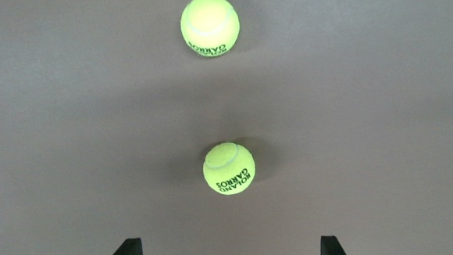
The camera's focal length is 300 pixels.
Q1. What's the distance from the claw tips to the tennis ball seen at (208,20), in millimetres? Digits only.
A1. 242

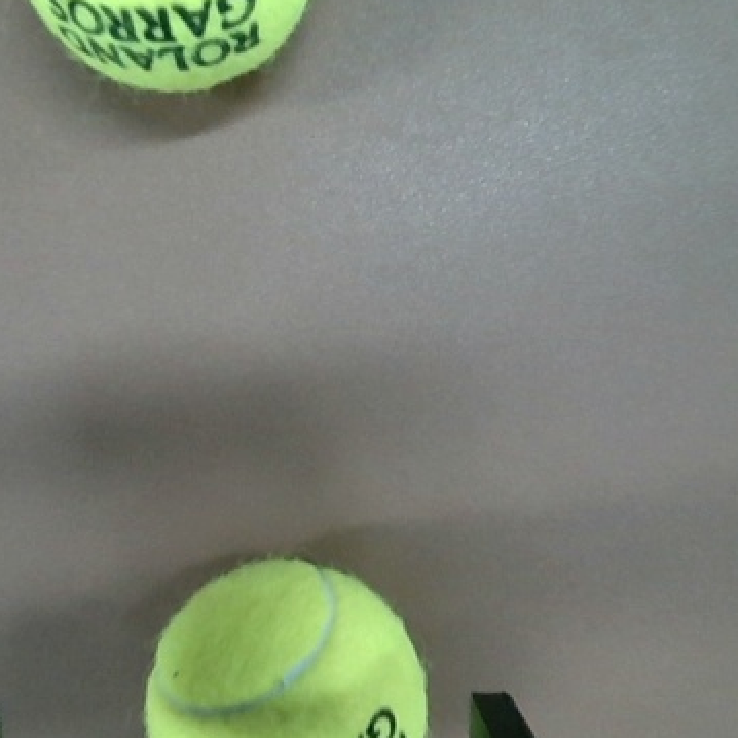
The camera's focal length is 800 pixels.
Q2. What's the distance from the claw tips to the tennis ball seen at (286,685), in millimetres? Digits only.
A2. 11

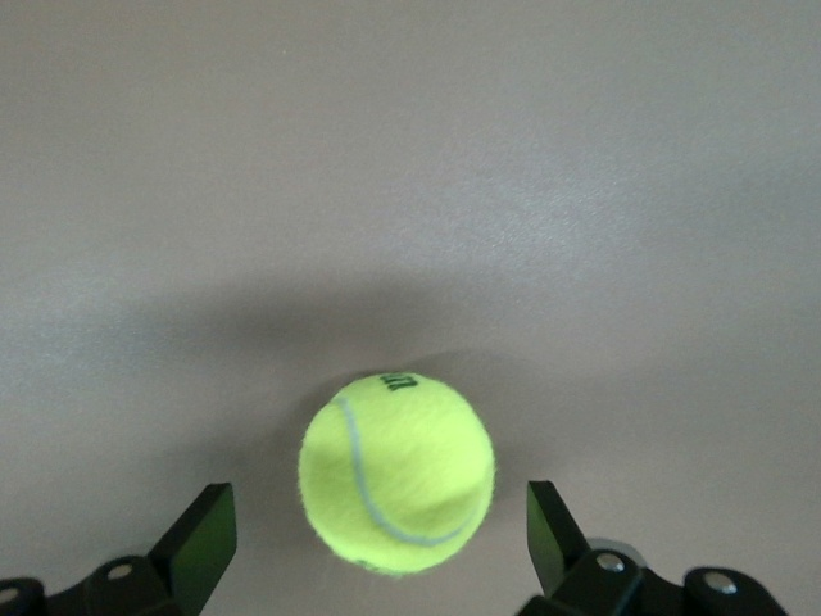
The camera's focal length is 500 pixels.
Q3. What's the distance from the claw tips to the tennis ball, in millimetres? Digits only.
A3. 23

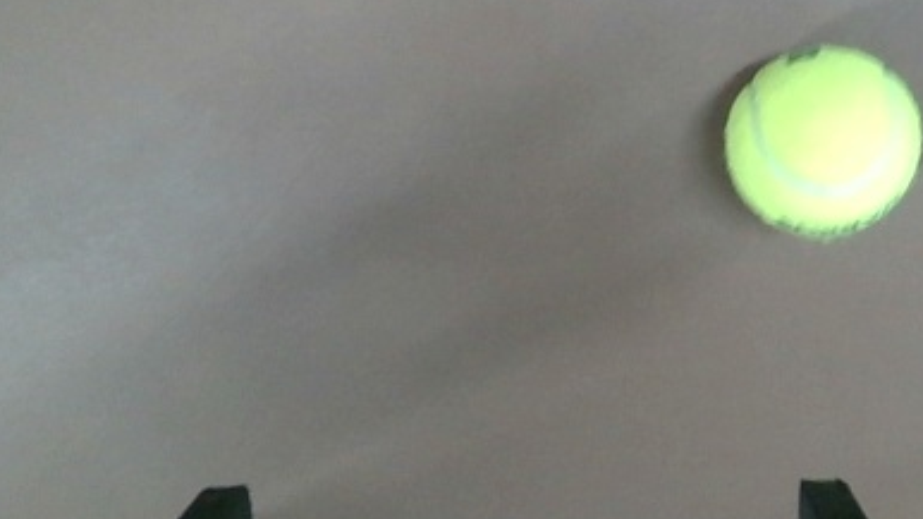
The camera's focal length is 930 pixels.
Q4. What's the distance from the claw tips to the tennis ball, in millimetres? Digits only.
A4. 178

